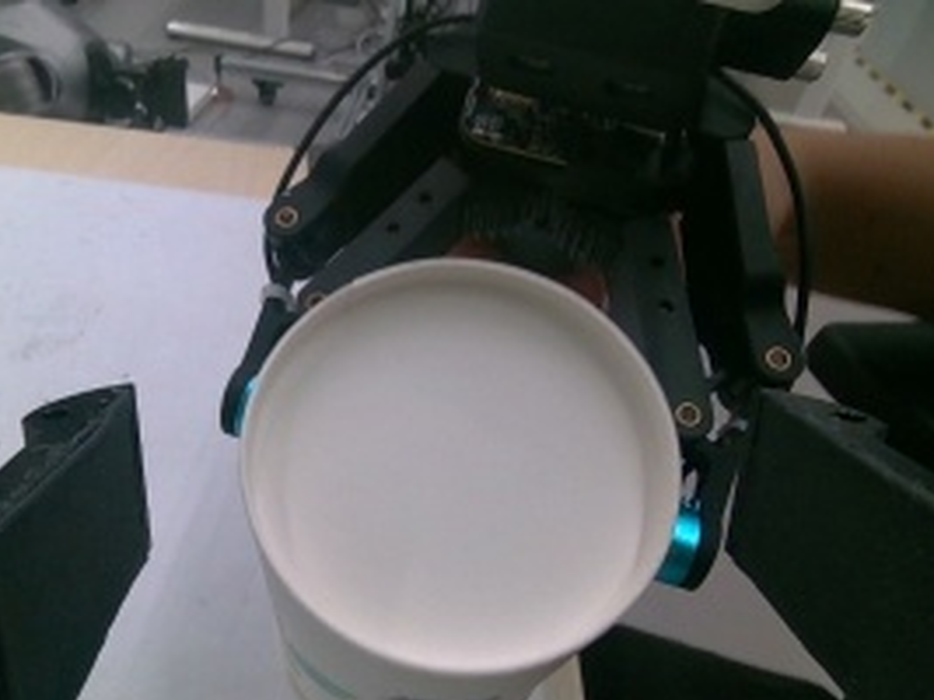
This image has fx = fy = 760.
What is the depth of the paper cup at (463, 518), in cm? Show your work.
Real size ≈ 4.9 cm
Edge pixels: (291, 329), (578, 645)
Size in pixels = √((578 - 291)² + (645 - 329)²) = 427 px
Distance from the camera = focal length · real size / size in pixels = 760 · 4.9 / 427 = 8.7 cm
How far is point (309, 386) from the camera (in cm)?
9.2
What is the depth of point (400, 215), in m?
0.17
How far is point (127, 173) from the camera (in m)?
0.48
